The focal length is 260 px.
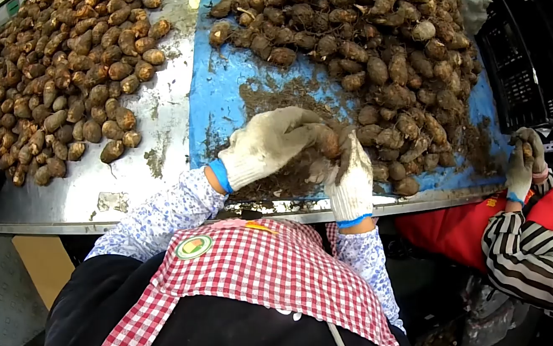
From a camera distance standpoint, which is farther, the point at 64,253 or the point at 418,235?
the point at 418,235

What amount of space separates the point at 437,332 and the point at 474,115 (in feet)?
3.93

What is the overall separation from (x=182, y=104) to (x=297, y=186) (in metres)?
0.29

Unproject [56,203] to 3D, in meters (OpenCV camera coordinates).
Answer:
(-0.503, 0.057, 0.427)

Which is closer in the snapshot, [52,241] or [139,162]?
[139,162]

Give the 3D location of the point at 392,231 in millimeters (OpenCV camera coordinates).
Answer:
(528, 259, 1070)

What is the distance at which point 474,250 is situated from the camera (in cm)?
54.2

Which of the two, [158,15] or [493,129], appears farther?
[493,129]

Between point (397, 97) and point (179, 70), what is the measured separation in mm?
452

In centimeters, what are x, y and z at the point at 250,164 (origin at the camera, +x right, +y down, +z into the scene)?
(-3.2, -1.0, 31.8)

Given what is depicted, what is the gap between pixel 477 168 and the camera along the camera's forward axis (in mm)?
601

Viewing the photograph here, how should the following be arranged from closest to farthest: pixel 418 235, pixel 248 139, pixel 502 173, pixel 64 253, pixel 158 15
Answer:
pixel 248 139 → pixel 158 15 → pixel 64 253 → pixel 502 173 → pixel 418 235

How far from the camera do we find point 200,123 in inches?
19.64

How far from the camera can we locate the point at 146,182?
470 mm

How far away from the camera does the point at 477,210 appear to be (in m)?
0.57

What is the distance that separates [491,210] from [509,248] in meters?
0.17

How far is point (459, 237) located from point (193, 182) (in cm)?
74.1

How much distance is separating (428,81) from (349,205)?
1.073 ft

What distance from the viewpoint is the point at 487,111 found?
643mm

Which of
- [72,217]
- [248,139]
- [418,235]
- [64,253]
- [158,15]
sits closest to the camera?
[248,139]

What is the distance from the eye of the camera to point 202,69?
0.51 m

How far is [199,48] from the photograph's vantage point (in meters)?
0.52

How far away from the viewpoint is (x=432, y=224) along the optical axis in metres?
0.75
